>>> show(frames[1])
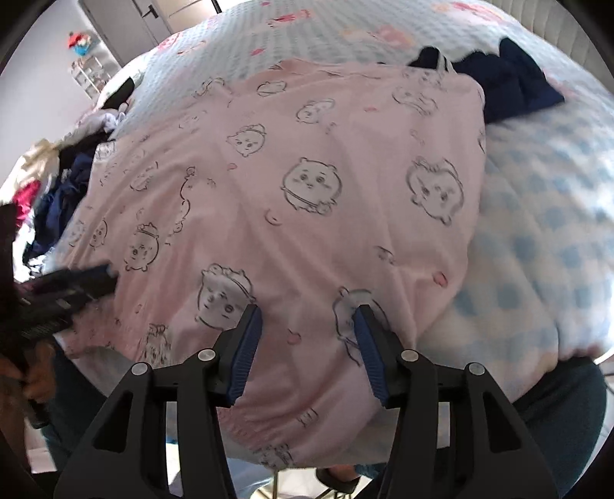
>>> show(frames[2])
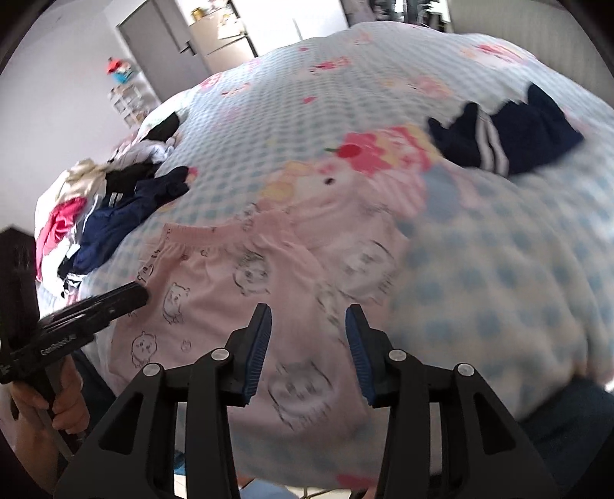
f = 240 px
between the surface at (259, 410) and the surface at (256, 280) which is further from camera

The surface at (256, 280)

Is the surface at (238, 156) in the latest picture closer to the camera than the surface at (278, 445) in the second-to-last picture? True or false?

False

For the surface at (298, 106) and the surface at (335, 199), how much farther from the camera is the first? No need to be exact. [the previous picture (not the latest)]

Approximately 60 mm

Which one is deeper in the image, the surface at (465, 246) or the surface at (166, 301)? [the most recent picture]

The surface at (166, 301)

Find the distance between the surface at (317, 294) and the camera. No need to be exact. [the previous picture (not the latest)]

Approximately 128 mm

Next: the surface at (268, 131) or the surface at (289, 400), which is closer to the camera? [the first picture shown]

The surface at (289, 400)

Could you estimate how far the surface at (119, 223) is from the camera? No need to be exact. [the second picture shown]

Approximately 309 mm

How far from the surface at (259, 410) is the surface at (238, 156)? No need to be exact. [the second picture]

Approximately 342 mm

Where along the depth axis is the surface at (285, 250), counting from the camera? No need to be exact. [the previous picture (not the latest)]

Approximately 141 mm

